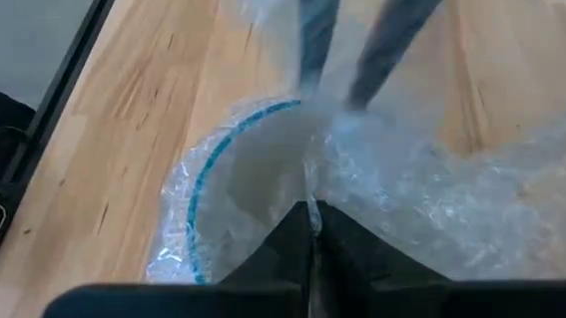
Find the real distance, not the image one, between the surface at [495, 28] and the surface at [441, 48]. Measure in cm. Answer: Just about 5.7 centimetres.
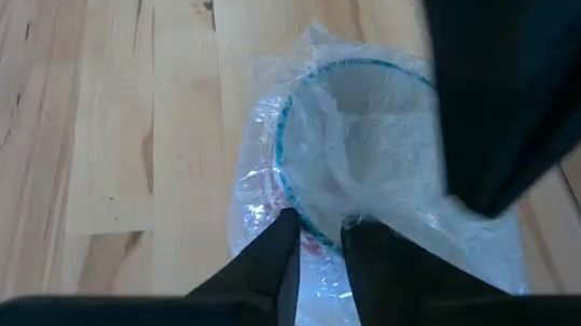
Find the real distance, not the image one, between the surface at [484, 54] and the surface at [415, 14]. Measure in cm. Answer: Just about 27.3 centimetres.
